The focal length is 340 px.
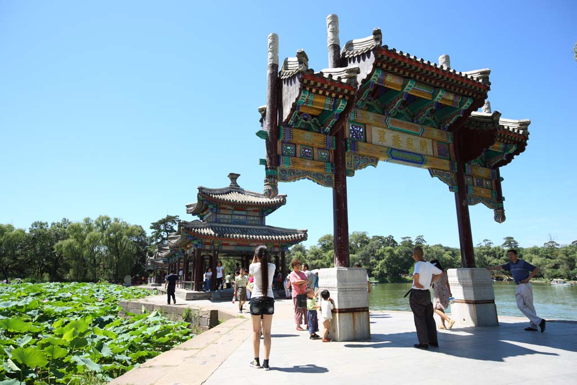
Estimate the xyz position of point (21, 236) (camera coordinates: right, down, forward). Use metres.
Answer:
(-32.26, 5.31, 41.03)

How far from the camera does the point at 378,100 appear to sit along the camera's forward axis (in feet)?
23.2

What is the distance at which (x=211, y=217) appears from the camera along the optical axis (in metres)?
19.7

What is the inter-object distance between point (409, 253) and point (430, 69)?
189ft

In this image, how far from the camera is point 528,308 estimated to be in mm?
6055

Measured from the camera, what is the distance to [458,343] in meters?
5.05

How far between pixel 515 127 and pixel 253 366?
7.69 meters

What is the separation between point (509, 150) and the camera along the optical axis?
317 inches

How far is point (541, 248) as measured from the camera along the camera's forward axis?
2480 inches

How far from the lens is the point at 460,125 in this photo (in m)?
7.62

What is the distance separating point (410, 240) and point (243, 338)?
251 feet

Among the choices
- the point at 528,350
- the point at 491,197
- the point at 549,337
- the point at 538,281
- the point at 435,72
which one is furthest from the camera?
the point at 538,281

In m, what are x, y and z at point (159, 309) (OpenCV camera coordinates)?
(-4.48, 4.04, 11.76)

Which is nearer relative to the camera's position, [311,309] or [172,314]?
[311,309]

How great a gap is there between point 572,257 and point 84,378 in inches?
2308

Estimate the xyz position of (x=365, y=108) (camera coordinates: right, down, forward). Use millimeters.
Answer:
(1589, -1722, 6961)

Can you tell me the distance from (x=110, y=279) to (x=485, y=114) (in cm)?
4360

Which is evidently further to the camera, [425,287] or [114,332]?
[114,332]

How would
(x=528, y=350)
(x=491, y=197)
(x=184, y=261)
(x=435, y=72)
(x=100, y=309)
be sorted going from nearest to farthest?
(x=528, y=350) → (x=435, y=72) → (x=491, y=197) → (x=100, y=309) → (x=184, y=261)

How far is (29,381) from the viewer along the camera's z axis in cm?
471

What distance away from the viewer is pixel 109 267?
3988 centimetres

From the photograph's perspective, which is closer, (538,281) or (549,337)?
(549,337)

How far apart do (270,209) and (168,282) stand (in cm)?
912
